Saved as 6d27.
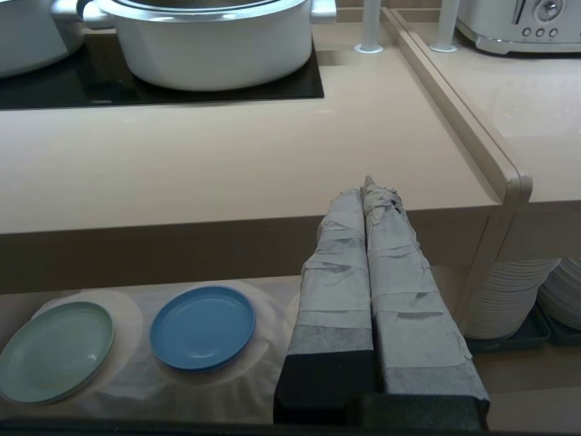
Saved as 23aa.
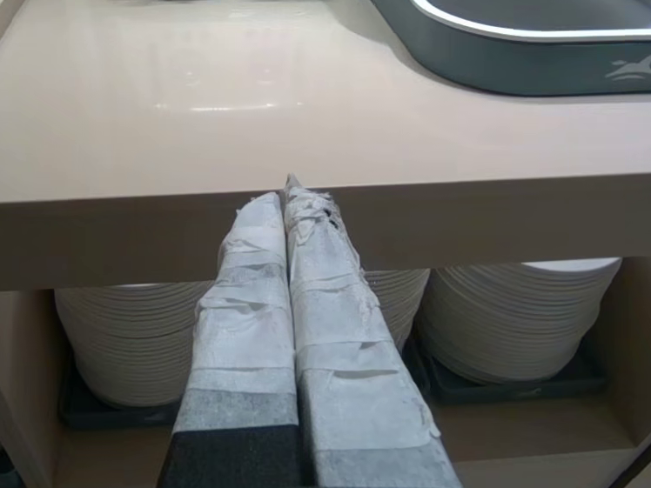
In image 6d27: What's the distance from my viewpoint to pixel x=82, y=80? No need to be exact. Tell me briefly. Somewhere near 66 centimetres.
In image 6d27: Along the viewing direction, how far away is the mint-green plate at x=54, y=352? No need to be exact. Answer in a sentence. The camera is 76 centimetres from the mint-green plate at x=54, y=352.
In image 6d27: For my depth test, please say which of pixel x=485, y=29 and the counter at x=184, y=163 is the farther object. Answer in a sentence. Pixel x=485, y=29, it's more distant.
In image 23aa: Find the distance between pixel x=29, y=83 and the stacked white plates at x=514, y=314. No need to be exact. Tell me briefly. Looks like 63 centimetres.
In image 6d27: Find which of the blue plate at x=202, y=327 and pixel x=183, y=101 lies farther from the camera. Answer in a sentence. That's the blue plate at x=202, y=327.
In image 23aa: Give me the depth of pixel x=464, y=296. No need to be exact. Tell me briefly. Around 77 centimetres.
